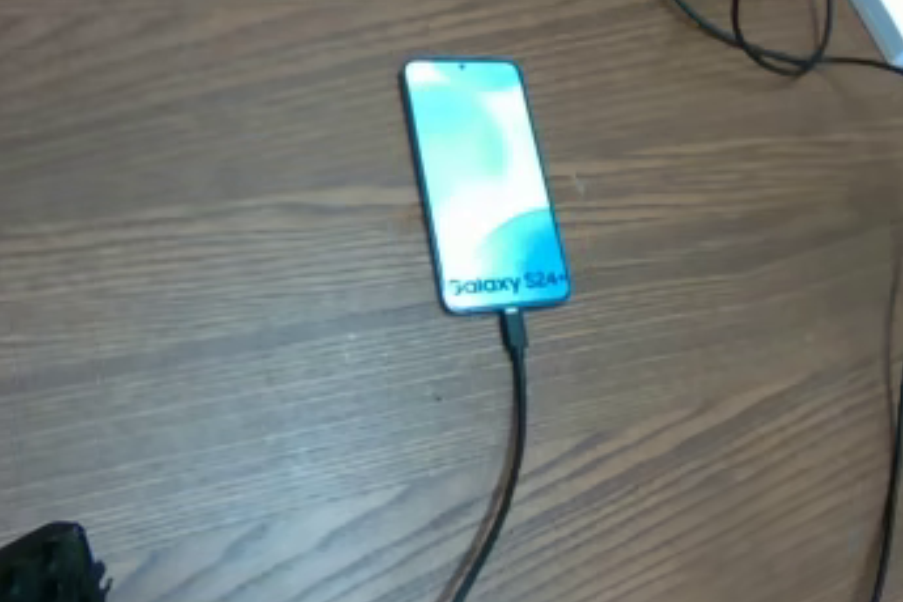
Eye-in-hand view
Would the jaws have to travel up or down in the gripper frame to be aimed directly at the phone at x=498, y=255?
down

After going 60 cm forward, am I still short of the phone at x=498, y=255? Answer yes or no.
No.

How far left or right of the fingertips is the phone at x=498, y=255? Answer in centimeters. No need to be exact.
left 1

